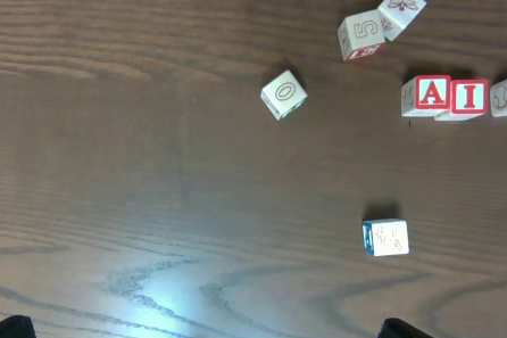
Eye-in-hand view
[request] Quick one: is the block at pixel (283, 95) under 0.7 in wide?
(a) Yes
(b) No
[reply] (b)
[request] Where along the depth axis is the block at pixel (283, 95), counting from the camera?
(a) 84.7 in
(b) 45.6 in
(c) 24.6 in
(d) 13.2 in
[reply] (d)
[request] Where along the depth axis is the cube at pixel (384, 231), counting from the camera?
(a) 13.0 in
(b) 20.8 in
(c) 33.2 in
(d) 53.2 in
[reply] (a)
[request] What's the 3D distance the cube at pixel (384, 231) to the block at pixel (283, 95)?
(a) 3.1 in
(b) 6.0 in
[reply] (b)
